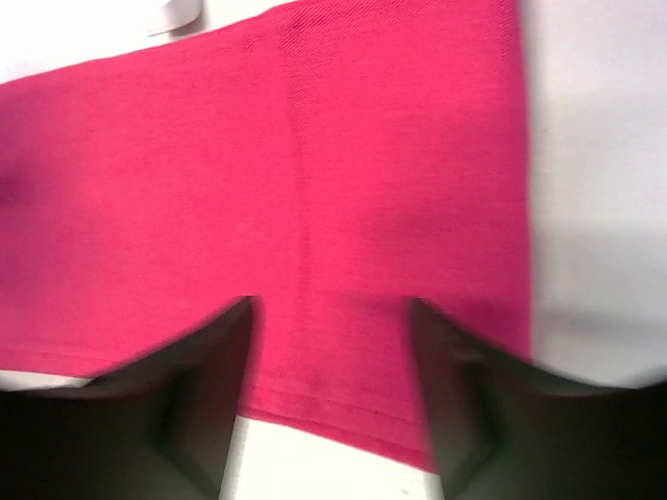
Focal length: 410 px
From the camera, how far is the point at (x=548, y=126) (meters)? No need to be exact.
approx. 0.20 m
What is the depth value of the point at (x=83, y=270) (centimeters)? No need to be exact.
approx. 29 cm
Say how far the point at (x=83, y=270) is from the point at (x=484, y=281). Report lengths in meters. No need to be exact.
approx. 0.27 m
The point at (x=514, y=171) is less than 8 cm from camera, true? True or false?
false
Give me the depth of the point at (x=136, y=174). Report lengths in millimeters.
approx. 275 mm
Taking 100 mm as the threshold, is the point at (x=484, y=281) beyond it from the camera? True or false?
true
